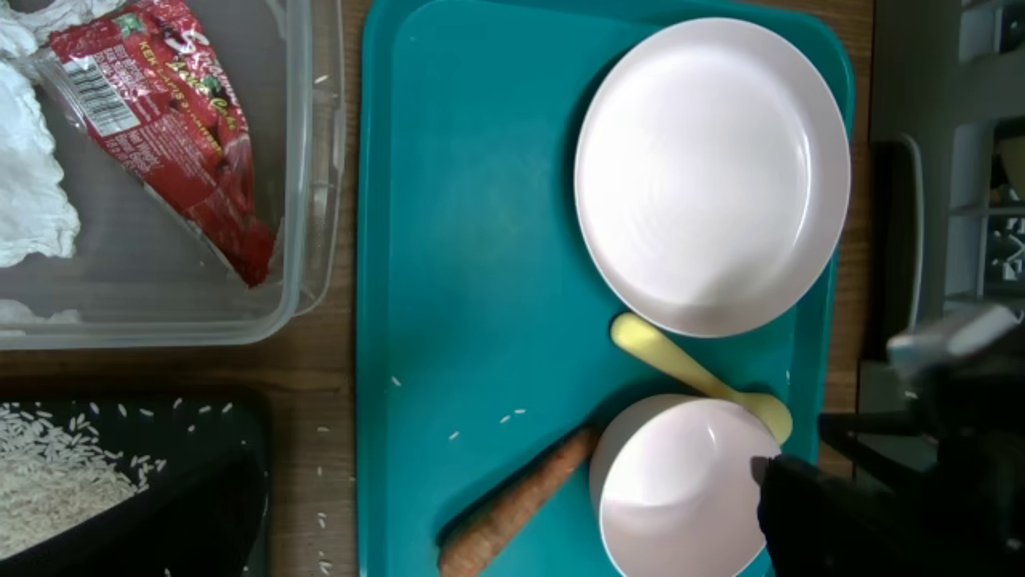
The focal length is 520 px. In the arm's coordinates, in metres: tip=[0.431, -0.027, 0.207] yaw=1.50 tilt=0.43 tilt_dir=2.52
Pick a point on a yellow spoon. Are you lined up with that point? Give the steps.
Yellow spoon: at (638, 337)
Where the gripper would land: (425, 315)
Gap right in the picture: about 0.128 m
Gap up in the picture: about -0.015 m
Picture right, in the arm's axes = (cos(yaw), sin(yaw)) = (cos(1.50), sin(1.50)) = (0.071, 0.997)
Picture up, in the arm's axes = (-sin(yaw), cos(yaw)) = (-0.997, 0.071)
Move = gap right * picture right + gap up * picture up = 0.128 * (0.071, 0.997) + (-0.015) * (-0.997, 0.071) = (0.024, 0.127) m
Target = tip + move = (0.431, -0.027) + (0.024, 0.127) = (0.455, 0.100) m
Distance to move = sqrt(0.024^2 + 0.127^2) = 0.129 m
Lined up (within 0.02 m)? 0.129 >= 0.02, so no
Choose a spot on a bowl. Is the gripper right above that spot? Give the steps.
Bowl: at (681, 446)
Where the gripper would land: (425, 315)
Gap right in the picture: about 0.166 m
Gap up in the picture: about -0.090 m
Picture right, in the arm's axes = (cos(yaw), sin(yaw)) = (cos(1.50), sin(1.50)) = (0.071, 0.997)
Picture up, in the arm's axes = (-sin(yaw), cos(yaw)) = (-0.997, 0.071)
Move = gap right * picture right + gap up * picture up = 0.166 * (0.071, 0.997) + (-0.090) * (-0.997, 0.071) = (0.102, 0.159) m
Target = tip + move = (0.431, -0.027) + (0.102, 0.159) = (0.533, 0.132) m
Distance to move = sqrt(0.102^2 + 0.159^2) = 0.189 m
Lined up (within 0.02 m)? 0.189 >= 0.02, so no
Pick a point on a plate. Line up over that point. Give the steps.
Plate: at (713, 178)
Where the gripper would land: (425, 315)
Gap right in the picture: about 0.180 m
Gap up in the picture: about 0.084 m
Picture right, in the arm's axes = (cos(yaw), sin(yaw)) = (cos(1.50), sin(1.50)) = (0.071, 0.997)
Picture up, in the arm's axes = (-sin(yaw), cos(yaw)) = (-0.997, 0.071)
Move = gap right * picture right + gap up * picture up = 0.180 * (0.071, 0.997) + 0.084 * (-0.997, 0.071) = (-0.071, 0.185) m
Target = tip + move = (0.431, -0.027) + (-0.071, 0.185) = (0.360, 0.158) m
Distance to move = sqrt((-0.071)^2 + 0.185^2) = 0.198 m
Lined up already (within 0.02 m)? 0.198 >= 0.02, so no
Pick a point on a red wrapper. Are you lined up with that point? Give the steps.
Red wrapper: at (148, 85)
Where the gripper would land: (425, 315)
Gap right in the picture: about -0.127 m
Gap up in the picture: about 0.112 m
Picture right, in the arm's axes = (cos(yaw), sin(yaw)) = (cos(1.50), sin(1.50)) = (0.071, 0.997)
Picture up, in the arm's axes = (-sin(yaw), cos(yaw)) = (-0.997, 0.071)
Move = gap right * picture right + gap up * picture up = -0.127 * (0.071, 0.997) + 0.112 * (-0.997, 0.071) = (-0.121, -0.119) m
Target = tip + move = (0.431, -0.027) + (-0.121, -0.119) = (0.310, -0.146) m
Distance to move = sqrt((-0.121)^2 + (-0.119)^2) = 0.170 m
Lined up (within 0.02 m)? 0.170 >= 0.02, so no
